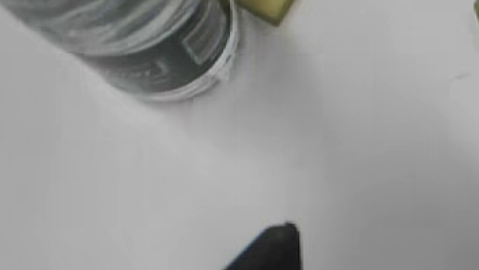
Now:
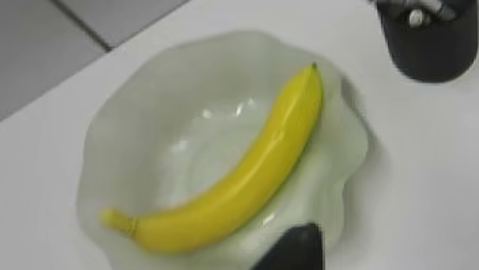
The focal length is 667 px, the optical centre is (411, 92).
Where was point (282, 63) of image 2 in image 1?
out of view
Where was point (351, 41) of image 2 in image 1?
out of view
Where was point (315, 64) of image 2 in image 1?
out of view
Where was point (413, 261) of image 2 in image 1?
out of view
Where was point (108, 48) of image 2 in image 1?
out of view
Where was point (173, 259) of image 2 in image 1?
out of view
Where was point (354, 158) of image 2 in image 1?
out of view
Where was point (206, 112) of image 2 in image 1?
out of view
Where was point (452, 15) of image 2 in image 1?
out of view
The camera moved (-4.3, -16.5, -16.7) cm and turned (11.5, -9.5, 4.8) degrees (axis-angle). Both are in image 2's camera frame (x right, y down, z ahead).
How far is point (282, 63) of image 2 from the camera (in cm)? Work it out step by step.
Match in image 1: out of view, so can't triangulate
Depth ≈ 52.4 cm
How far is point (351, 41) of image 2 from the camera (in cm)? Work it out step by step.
Match in image 1: out of view, so can't triangulate
Depth ≈ 57.9 cm
